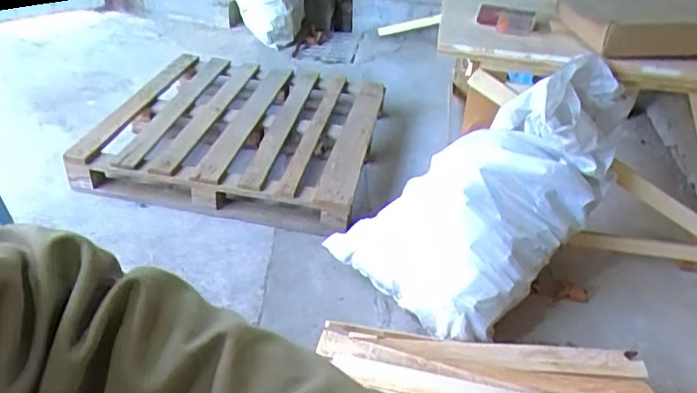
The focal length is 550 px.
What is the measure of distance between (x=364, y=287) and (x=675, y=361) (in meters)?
0.825

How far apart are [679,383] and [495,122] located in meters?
0.829

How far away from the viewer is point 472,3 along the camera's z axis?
1750 millimetres

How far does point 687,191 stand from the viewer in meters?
2.173

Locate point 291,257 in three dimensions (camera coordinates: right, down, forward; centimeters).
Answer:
(-17.8, 19.2, 171.4)

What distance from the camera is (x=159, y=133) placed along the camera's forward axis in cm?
249.4

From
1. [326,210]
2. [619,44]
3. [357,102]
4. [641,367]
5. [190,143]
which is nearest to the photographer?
[641,367]

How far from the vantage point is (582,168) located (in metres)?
1.379

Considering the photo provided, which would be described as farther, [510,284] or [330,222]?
[330,222]

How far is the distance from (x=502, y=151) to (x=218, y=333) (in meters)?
1.275

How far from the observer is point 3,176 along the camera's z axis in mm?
1881

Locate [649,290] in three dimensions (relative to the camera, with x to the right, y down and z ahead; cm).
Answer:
(88.5, 27.5, 160.5)

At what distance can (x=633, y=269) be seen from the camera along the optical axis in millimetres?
1683

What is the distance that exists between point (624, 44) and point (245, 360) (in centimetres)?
140.3

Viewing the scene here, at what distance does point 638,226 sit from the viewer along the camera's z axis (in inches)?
65.46

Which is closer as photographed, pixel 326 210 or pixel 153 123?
pixel 326 210

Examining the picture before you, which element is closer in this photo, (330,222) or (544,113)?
(544,113)

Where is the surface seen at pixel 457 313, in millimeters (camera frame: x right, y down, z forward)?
(254, 272, 1276)

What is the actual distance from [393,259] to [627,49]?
0.795 meters

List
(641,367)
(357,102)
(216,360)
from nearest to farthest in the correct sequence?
(216,360) < (641,367) < (357,102)

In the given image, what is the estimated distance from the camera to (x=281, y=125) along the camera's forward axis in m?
2.670

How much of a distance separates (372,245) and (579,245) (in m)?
0.729

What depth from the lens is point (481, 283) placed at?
4.145 ft
